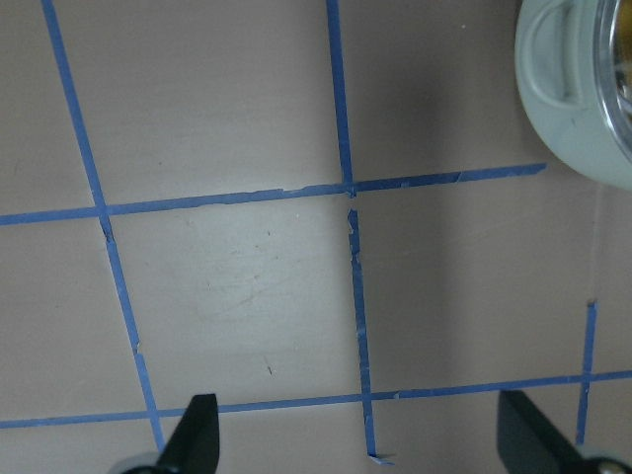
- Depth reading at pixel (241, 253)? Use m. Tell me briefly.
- Close to 0.44 m.
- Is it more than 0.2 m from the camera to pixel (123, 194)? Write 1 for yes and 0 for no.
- 1
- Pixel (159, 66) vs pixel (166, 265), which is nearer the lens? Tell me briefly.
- Pixel (159, 66), I think.
